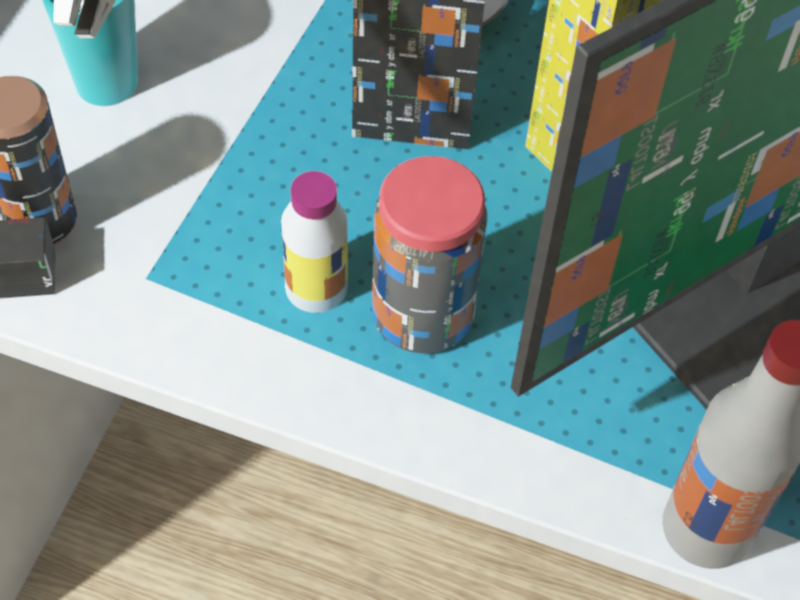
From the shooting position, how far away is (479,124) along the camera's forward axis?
115.0 cm

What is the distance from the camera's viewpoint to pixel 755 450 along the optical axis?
0.833 m

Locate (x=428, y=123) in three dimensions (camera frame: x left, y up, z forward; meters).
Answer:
(-0.021, 0.132, 1.115)

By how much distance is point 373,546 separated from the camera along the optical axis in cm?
184.1

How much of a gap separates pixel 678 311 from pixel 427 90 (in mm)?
240

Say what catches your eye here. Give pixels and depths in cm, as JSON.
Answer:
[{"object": "bottle", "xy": [315, 244], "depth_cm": 98.5}, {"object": "jar", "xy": [427, 253], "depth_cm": 93.5}]

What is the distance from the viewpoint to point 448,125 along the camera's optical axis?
1.114m

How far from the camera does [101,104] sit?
1.147 m

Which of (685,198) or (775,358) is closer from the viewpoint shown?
(775,358)

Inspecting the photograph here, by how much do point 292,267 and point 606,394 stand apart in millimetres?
232

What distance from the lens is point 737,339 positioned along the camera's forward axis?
1.041m

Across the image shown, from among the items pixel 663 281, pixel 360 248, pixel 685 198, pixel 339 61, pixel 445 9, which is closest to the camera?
pixel 685 198

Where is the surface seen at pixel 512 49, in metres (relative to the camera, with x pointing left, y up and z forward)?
(-0.090, 0.200, 1.193)

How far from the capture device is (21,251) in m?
1.021

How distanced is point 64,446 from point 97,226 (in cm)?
75.8

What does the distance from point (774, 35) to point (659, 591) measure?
1.185m

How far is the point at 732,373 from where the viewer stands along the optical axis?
1026mm

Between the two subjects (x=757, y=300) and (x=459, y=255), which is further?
(x=757, y=300)
